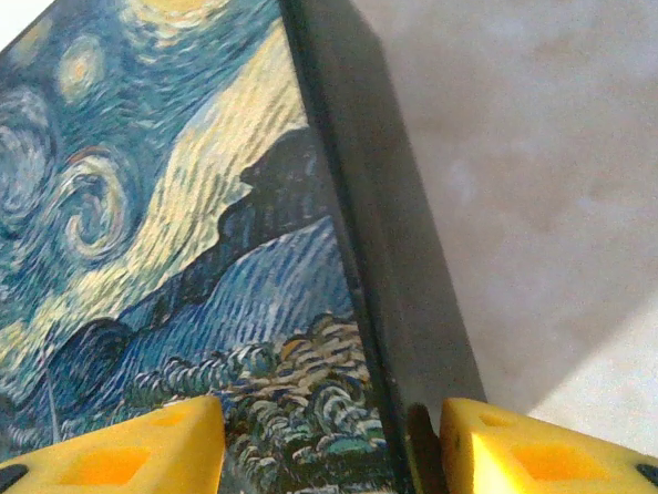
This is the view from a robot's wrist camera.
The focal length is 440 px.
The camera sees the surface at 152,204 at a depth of 4.3 in.
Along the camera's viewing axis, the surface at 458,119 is 6.4 in out.
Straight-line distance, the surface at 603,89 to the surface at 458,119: 1.8 in.
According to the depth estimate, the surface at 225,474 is 3.5 in from the camera.
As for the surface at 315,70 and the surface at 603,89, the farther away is the surface at 603,89.
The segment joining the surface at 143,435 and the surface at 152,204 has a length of 2.2 in.
